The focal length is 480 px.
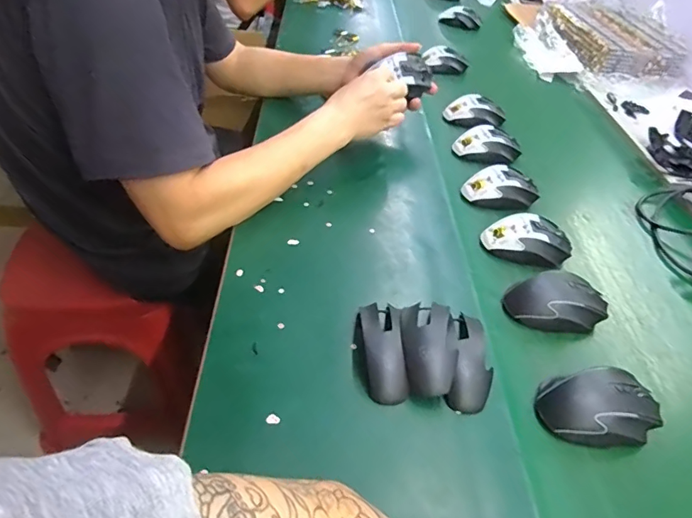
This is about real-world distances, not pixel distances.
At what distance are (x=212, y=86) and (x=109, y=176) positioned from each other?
47.6cm

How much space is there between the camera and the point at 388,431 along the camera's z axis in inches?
17.20

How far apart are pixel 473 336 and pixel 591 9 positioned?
1.152 meters

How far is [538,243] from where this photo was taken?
61.7 cm

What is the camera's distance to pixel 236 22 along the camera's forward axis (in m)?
1.412

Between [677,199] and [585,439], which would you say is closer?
[585,439]

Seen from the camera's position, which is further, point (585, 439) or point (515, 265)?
point (515, 265)

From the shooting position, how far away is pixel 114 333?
2.941 feet

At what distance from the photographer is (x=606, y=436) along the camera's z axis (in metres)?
0.438

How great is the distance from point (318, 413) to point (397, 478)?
8.9 cm

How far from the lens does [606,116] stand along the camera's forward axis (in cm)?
98.7

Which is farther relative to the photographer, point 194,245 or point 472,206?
point 472,206

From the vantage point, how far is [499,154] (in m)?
0.787

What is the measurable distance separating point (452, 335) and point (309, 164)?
303 millimetres

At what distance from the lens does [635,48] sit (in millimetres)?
1100

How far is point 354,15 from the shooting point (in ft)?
4.144

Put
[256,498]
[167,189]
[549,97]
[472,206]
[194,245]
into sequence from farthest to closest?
[549,97] > [472,206] > [194,245] > [167,189] > [256,498]

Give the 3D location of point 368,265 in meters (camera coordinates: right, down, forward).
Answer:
(0.028, 0.009, 0.588)

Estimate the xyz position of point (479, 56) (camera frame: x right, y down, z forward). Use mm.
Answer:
(333, -505, 1196)

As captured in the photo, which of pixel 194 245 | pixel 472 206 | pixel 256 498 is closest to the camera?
pixel 256 498

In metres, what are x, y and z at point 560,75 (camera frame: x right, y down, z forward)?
(0.490, -0.418, 1.095)

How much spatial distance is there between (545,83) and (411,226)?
66.5cm

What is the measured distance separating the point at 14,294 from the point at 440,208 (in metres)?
0.713
